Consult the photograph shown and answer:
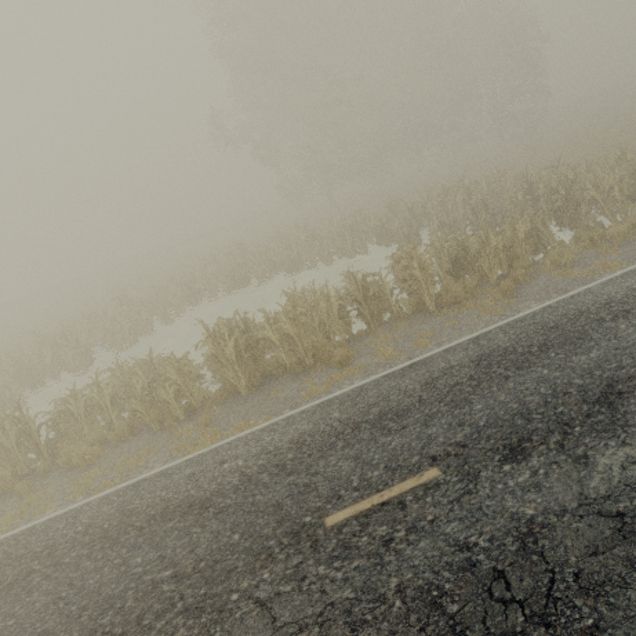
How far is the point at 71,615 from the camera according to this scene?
20.0 ft

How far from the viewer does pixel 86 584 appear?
6.61 meters

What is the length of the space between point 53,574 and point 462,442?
22.5 feet

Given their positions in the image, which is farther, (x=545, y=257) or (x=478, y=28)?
(x=478, y=28)

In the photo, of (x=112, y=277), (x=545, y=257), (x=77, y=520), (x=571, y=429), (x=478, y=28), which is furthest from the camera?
(x=112, y=277)

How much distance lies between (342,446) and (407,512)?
207 cm

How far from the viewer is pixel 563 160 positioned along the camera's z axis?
2393 centimetres

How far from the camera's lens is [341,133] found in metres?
33.8

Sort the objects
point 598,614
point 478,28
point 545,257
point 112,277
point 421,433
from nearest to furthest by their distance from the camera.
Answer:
1. point 598,614
2. point 421,433
3. point 545,257
4. point 478,28
5. point 112,277

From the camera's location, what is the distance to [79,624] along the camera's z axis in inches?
233

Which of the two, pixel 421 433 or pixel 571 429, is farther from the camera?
pixel 421 433

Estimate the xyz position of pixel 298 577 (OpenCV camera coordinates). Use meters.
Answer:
(-0.23, 3.25, 5.29)

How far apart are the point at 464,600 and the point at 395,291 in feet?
45.0

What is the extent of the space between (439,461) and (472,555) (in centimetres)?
166

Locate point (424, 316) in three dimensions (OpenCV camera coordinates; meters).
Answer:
(2.98, 0.00, 12.08)

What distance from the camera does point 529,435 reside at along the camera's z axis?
6066 millimetres

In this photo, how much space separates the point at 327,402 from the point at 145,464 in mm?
4354

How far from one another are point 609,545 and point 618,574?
331 mm

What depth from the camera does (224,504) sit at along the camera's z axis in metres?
7.19

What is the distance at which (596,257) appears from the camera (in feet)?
38.4

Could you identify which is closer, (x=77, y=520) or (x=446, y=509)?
(x=446, y=509)

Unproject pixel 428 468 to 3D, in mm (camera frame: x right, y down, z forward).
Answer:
(1629, 2222, 6199)

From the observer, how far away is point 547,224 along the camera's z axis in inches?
548
